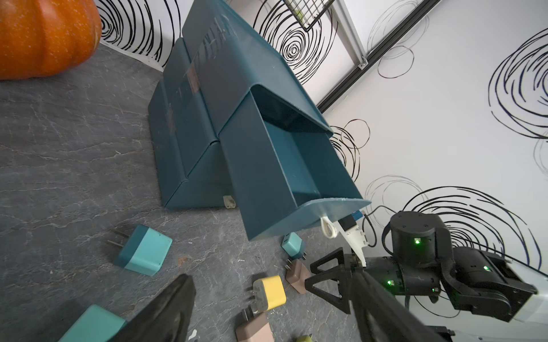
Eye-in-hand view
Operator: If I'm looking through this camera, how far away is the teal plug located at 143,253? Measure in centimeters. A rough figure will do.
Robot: From the lens, the teal plug located at 143,253 is about 21cm away.
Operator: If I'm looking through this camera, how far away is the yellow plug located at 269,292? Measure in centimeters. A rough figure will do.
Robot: From the lens, the yellow plug located at 269,292 is about 30cm away.
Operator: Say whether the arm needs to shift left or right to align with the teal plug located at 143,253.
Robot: The lateral correction needed for the teal plug located at 143,253 is to the left.
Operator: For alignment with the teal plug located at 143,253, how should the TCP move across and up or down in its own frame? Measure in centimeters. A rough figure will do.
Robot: To center the teal plug located at 143,253 on the tool axis, the gripper moves 14cm left and 8cm down.
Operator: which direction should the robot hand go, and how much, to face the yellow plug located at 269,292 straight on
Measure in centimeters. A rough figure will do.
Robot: The in-plane displacement between the gripper axis and the yellow plug located at 269,292 amounts to 0cm left and 20cm down.
